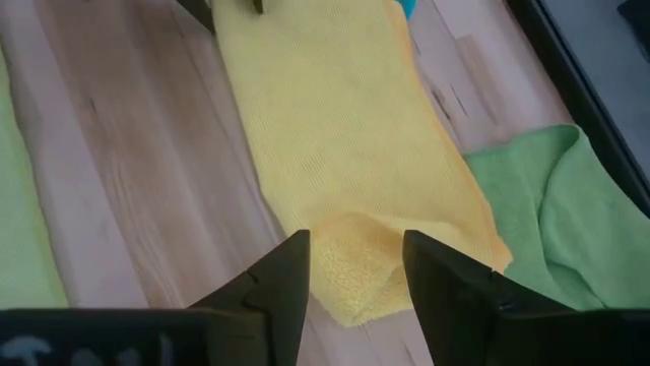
> Give the along-axis distance from the fingertip plane to the yellow towel at (367, 177). I need it in millimetres. No need to be exact.
125 millimetres
> How far does the green towel at (572, 225) sit from the gripper fingertips (millimetres)? No need to be exact.
264 millimetres
> What is the lateral distance, with direction, from the gripper tips to the yellow towel at (367, 177) (millimetres)? No need to be exact.
right 17 millimetres
